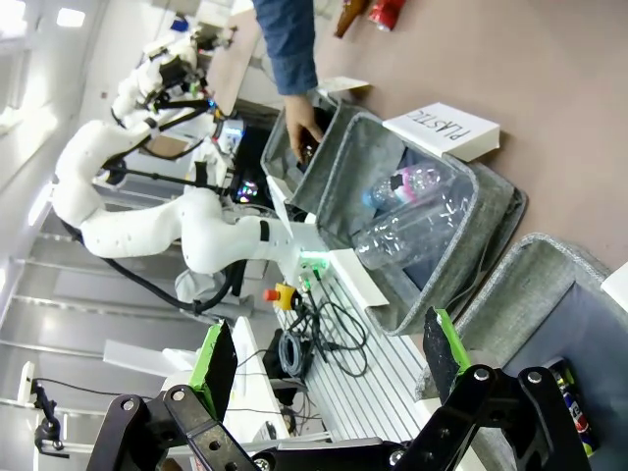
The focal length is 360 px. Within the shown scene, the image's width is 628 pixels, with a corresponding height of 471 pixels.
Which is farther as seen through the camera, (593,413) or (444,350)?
(593,413)

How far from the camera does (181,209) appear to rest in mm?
825

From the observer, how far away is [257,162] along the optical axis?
1994 mm

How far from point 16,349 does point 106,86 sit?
3667 millimetres

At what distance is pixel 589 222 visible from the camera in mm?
301

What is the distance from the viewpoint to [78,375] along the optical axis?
2.47m

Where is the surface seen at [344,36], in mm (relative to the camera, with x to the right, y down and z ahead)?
(76, -513, 792)

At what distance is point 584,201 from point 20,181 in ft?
13.31

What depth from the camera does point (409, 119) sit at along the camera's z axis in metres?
0.45

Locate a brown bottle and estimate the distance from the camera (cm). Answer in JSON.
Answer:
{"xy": [344, 15], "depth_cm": 73.2}

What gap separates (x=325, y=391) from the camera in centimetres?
91.0

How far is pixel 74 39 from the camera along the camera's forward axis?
299.1 cm

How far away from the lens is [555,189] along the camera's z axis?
0.34 metres

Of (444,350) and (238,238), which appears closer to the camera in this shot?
(444,350)

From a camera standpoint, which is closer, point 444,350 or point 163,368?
point 444,350

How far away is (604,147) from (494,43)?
0.774 feet

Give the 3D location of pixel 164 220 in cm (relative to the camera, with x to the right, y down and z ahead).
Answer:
(-35.6, -5.3, 80.1)

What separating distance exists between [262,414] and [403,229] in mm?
802
